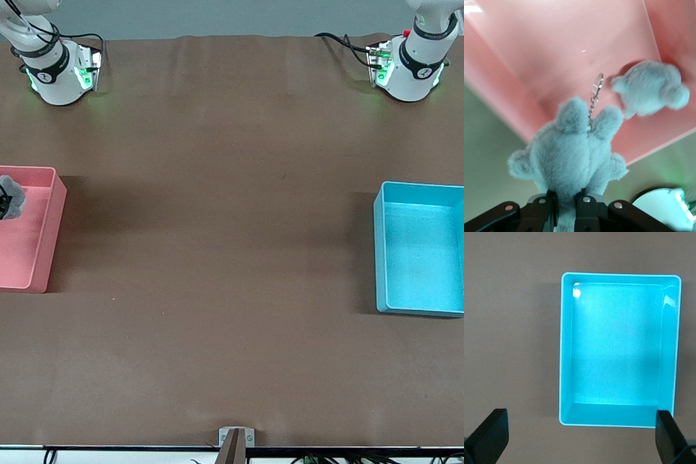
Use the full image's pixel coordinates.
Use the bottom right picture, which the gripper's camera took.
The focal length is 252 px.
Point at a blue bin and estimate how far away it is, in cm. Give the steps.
Pixel: (673, 284)
Edges: (560, 348), (677, 352)
Span in the image = sqrt((677 - 560)**2 + (352 - 348)**2) = 117 px
True span ~ 24.6 cm
Distance = focal length * true span / span in the image = 252 * 24.6 / 117 = 53.0 cm
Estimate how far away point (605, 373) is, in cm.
62.4
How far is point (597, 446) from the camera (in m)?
0.64
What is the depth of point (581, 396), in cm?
63.0
